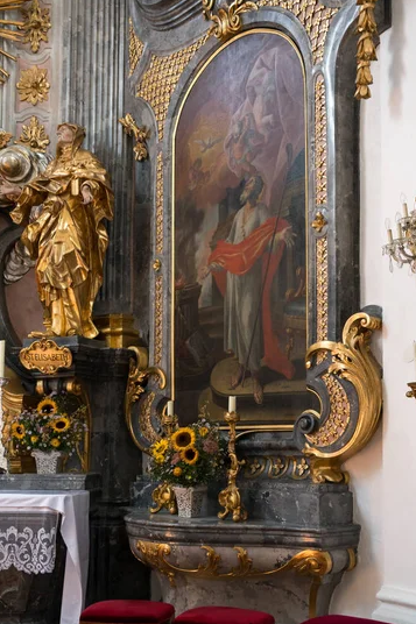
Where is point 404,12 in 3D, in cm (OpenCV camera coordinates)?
(124, -189, 628)

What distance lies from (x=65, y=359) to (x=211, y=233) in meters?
1.46

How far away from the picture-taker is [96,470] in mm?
7769

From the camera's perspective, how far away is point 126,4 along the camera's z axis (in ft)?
28.7

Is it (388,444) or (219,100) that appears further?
(219,100)

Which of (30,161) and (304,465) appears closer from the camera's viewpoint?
(304,465)

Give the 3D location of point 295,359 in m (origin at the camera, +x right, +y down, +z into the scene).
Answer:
(0.60, 0.32, 6.81)

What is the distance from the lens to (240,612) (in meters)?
5.58

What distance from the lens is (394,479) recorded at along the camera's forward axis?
5.98m

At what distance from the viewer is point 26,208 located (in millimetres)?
8011

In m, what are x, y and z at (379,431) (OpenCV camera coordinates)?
(1.08, 0.75, 6.26)

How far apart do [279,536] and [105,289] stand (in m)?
2.87

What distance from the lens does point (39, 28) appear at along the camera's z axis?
29.2 feet

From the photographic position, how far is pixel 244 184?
290 inches

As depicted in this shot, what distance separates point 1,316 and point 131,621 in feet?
11.2

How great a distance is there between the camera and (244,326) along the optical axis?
7203 mm

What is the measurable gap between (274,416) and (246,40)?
286 centimetres

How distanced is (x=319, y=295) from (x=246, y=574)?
74.7 inches

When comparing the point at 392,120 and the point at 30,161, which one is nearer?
the point at 392,120

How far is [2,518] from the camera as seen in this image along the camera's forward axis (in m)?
6.88

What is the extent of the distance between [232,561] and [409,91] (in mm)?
3173
